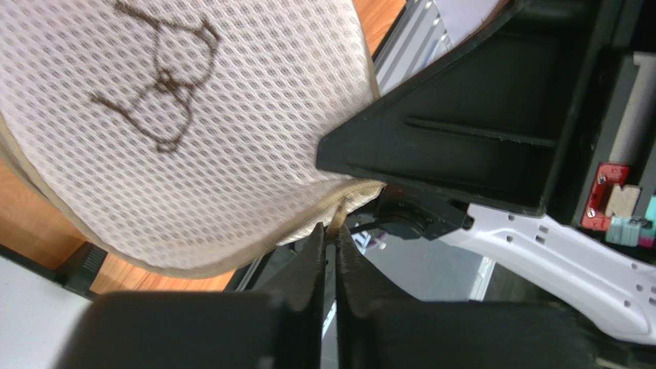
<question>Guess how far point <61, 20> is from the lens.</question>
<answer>12.5 cm</answer>
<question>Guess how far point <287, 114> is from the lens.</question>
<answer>12.8 cm</answer>
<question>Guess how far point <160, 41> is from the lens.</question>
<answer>12.8 cm</answer>
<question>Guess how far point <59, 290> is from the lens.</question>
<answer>20.0 cm</answer>
